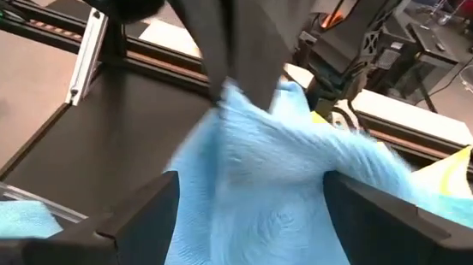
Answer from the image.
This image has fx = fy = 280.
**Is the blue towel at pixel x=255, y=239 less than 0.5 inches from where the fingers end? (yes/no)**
No.

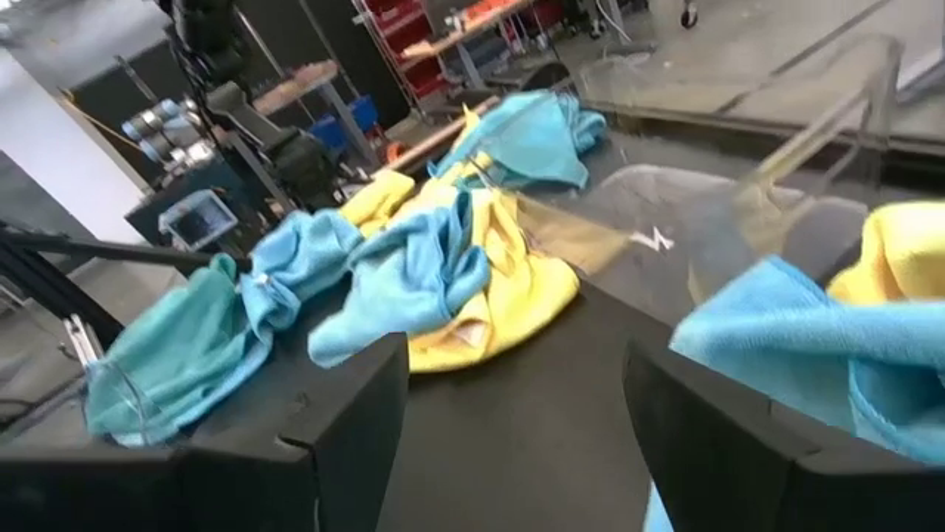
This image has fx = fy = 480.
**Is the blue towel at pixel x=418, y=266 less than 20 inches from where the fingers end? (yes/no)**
Yes.

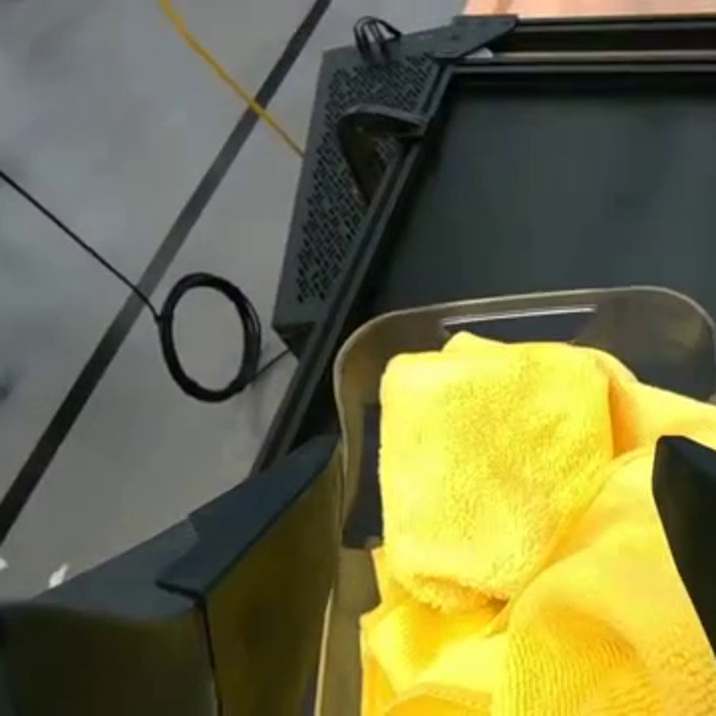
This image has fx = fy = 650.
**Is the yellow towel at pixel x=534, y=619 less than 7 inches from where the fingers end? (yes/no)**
Yes.

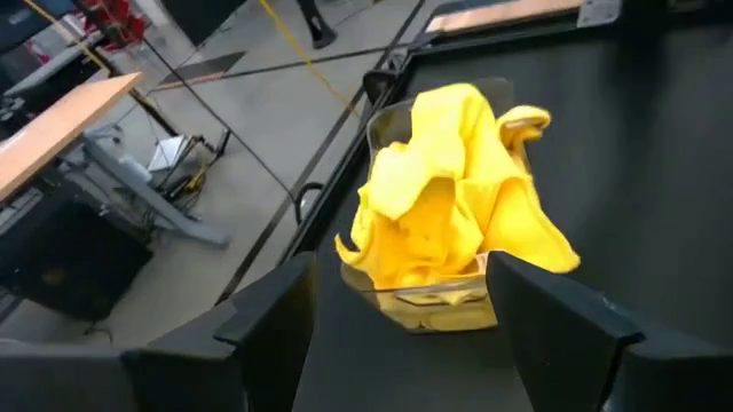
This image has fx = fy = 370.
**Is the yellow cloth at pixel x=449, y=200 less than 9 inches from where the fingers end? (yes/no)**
Yes.

